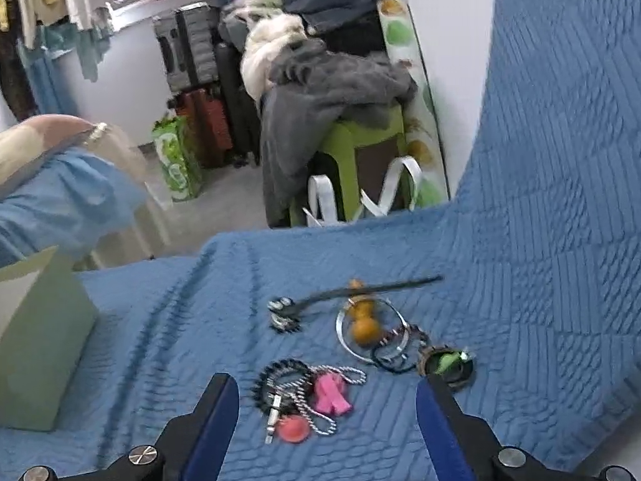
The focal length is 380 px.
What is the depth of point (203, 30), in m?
1.364
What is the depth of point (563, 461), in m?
0.233
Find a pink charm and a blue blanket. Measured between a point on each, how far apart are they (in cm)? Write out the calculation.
Pink charm: pixel (331, 385), depth ≈ 30.7 cm
Blue blanket: pixel (597, 225), depth ≈ 20.9 cm
Difference across the image ≈ 21.9 cm
Depth difference = 30.7 - 20.9 = 9.8 cm
Total distance = sqrt(difference across the image^2 + depth difference^2) = sqrt(21.9^2 + 9.8^2) = 24.0 cm
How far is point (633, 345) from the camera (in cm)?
17.1
